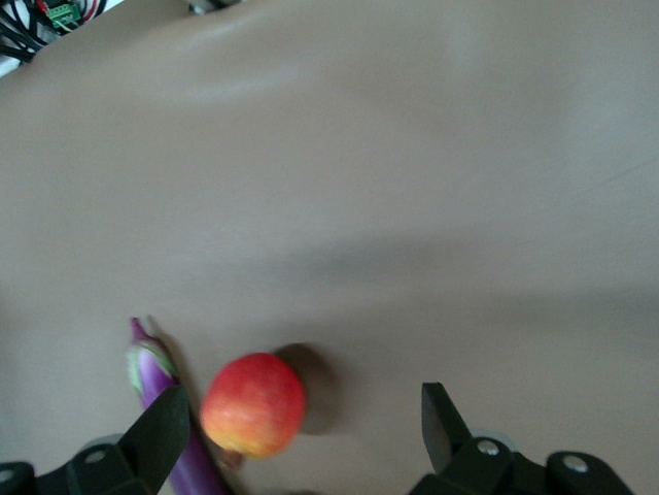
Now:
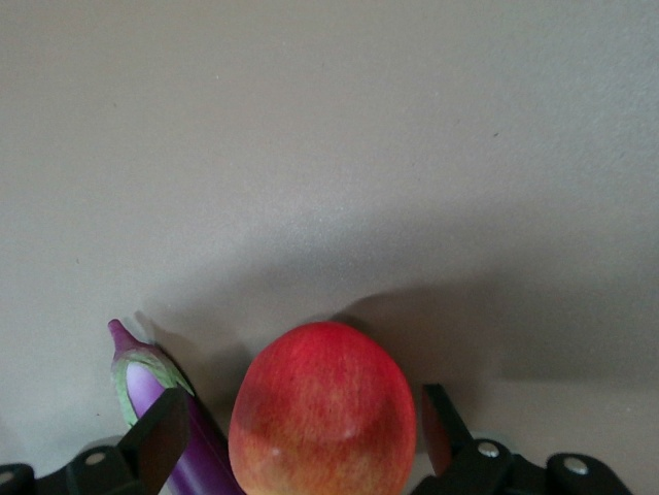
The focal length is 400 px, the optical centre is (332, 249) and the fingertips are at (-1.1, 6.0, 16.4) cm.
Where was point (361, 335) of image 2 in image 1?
[282, 364]
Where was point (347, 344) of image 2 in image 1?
[272, 369]
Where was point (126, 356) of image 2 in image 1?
[139, 343]
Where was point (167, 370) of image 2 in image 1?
[163, 356]
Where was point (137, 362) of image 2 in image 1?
[145, 348]
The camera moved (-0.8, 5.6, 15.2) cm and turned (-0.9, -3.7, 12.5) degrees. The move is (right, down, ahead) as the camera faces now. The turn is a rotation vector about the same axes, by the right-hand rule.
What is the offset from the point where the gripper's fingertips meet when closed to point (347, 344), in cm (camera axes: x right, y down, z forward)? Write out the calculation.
Match in image 1: (272, 369)
Lens distortion: small
Without the rotation = (272, 369) rotated by (0.9, 3.7, -12.5) degrees = (325, 369)
Disparity in y = 369 - 344 = 25 px
Pixels from centre = 369 - 249 = 120 px
Depth = (focal length * move down - pixels from centre * move ahead) / disparity = (400 * 5.6 - 120 * 15.2) / 25 = (2240 - 1824) / 25 = 416 / 25 = 16.6 cm
Right of the camera = (x - centre x) * depth / focal length = (347 - 332) * 16.6 / 400 = 0.6 cm
Down from the camera = (y - centre y) * depth / focal length = (344 - 249) * 16.6 / 400 = 3.9 cm
From the fingertips = (right, down, depth) - fingertips = (0.6, 3.9, 16.6) - (-1.1, 6.0, 16.4) = (1.7, -2.1, 0.2) cm
Between the fingers? no
